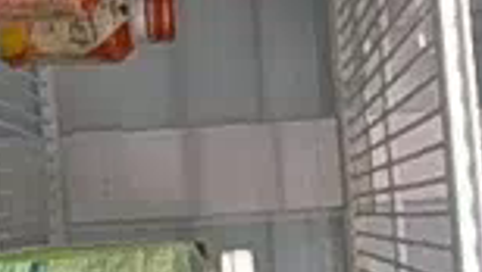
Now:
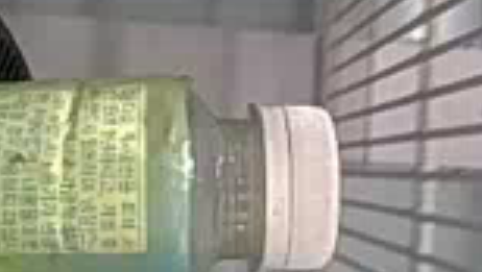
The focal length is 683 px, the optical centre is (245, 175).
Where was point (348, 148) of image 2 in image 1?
[362, 196]
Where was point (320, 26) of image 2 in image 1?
[339, 110]
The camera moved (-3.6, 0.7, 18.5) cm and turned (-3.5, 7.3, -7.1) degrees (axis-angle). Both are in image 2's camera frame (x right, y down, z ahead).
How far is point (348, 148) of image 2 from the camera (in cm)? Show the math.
In image 1: (362, 196)
Lens distortion: small
Without the rotation = (362, 196) rotated by (3.5, -7.3, 7.1) degrees = (273, 163)
Parallax in x = 273 − 348 = -75 px
Pixels from centre = 273 − 245 = 28 px
Depth = (focal length × move right − pixels from centre × move ahead) ÷ parallax = (683 × (-3.6) − 28 × 18.5) ÷ (-75) = (-2458.8 − 518) ÷ (-75) = -2976.8 ÷ (-75) = 39.7 cm
